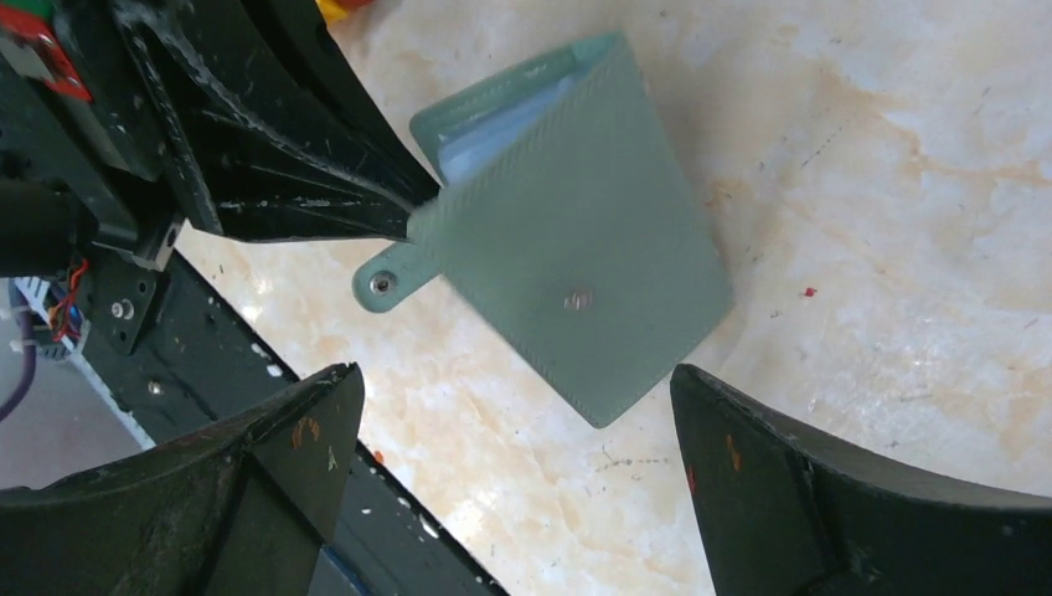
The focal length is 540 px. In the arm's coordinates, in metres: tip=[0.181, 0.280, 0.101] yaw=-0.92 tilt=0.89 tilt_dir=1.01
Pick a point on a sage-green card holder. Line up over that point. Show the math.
Sage-green card holder: at (560, 232)
Going straight down, the gripper lands at: (597, 340)
Error right in the picture ~ 0.012 m, after correcting for the viewing angle (in raw pixels, the point is left of the landing spot)
Error up in the picture ~ 0.040 m
Picture right, in the arm's axes = (cos(yaw), sin(yaw)) = (cos(-0.92), sin(-0.92)) = (0.606, -0.796)
Picture up, in the arm's axes = (-sin(yaw), cos(yaw)) = (0.796, 0.606)
Move = error right * picture right + error up * picture up = 0.012 * (0.606, -0.796) + 0.040 * (0.796, 0.606) = (0.039, 0.015) m
Goal = tip + move = (0.181, 0.280) + (0.039, 0.015) = (0.220, 0.295) m
Length of the move = sqrt(0.039**2 + 0.015**2) = 0.042 m
Lined up before the move (within 0.02 m)? 0.042 >= 0.02, so no
